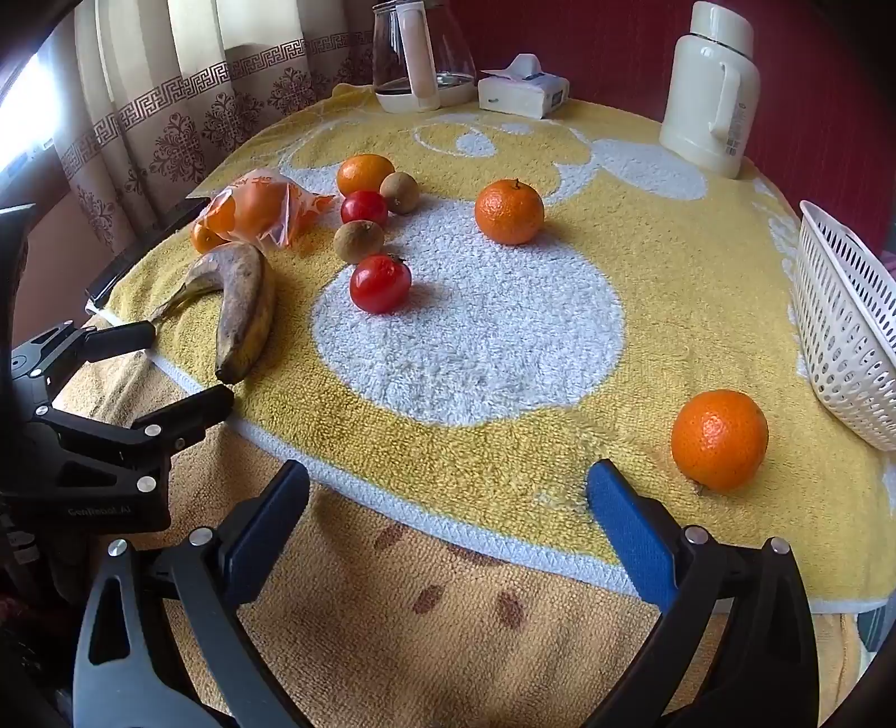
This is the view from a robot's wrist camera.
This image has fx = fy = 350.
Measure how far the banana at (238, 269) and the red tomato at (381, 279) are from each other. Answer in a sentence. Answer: That's roughly 7.7 centimetres.
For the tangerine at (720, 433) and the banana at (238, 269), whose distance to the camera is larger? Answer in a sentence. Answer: The banana is the farther one.
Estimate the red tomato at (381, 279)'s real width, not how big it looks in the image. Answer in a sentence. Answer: It measures about 2.6 centimetres.
